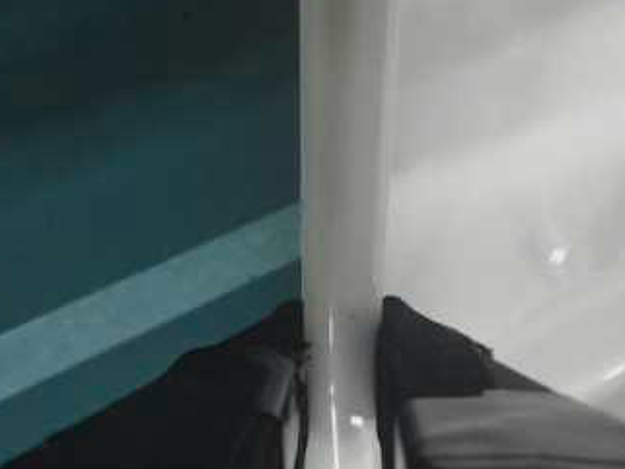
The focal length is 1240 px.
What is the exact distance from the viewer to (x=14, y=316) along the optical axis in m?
0.196

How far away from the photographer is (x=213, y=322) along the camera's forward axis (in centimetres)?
21.9

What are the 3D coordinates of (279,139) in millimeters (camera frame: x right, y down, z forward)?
(-6, -16, 212)

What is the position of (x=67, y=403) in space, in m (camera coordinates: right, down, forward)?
(-0.041, 0.028, 0.208)

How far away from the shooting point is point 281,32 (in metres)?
0.204

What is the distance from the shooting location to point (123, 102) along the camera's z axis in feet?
0.633

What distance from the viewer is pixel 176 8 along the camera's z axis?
0.629 ft

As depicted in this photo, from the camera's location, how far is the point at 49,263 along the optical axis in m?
0.196

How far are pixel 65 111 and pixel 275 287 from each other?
0.055 m

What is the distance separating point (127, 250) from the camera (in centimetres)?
20.3

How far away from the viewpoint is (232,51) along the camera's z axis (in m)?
0.200

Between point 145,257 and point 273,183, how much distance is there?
0.086 feet

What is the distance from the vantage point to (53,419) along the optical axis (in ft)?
0.680

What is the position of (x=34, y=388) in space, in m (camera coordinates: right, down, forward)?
(-0.046, 0.025, 0.203)
